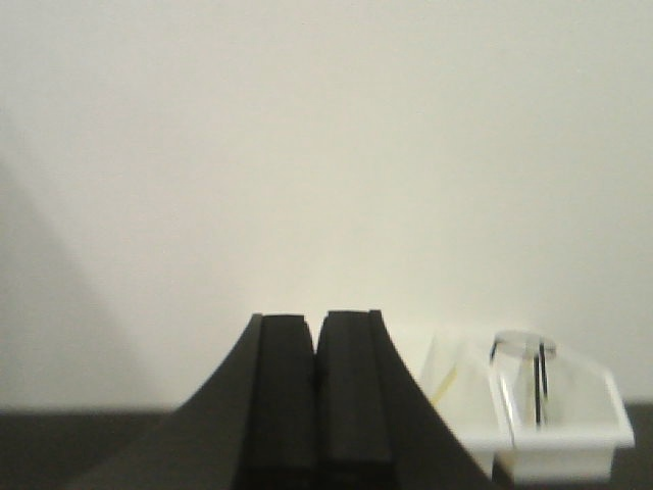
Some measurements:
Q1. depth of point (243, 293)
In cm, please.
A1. Point (243, 293) sits about 77.4 cm away.

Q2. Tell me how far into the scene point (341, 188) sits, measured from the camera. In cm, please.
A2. The camera is 78.2 cm from point (341, 188).

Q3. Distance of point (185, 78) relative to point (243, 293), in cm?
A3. My estimate is 33.2 cm.

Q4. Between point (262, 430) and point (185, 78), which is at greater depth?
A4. That would be point (185, 78).

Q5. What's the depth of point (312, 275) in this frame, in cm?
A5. Point (312, 275) sits about 78.6 cm away.

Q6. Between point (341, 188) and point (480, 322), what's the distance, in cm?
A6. Around 31.9 cm, point to point.

